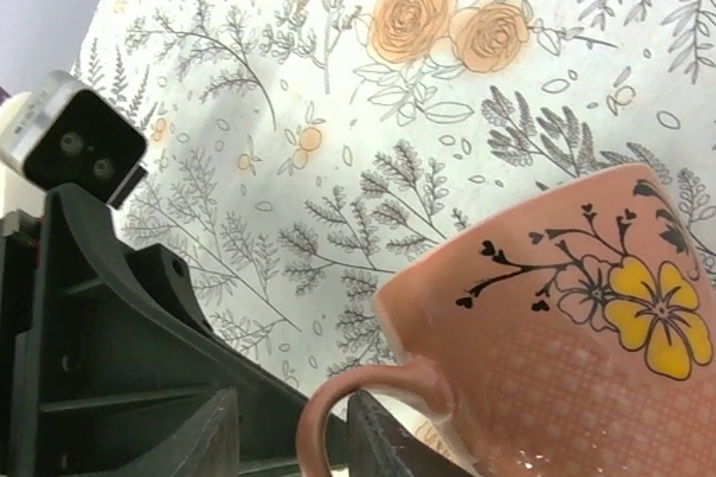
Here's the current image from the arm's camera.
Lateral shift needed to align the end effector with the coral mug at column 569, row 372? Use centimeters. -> right: 6.0
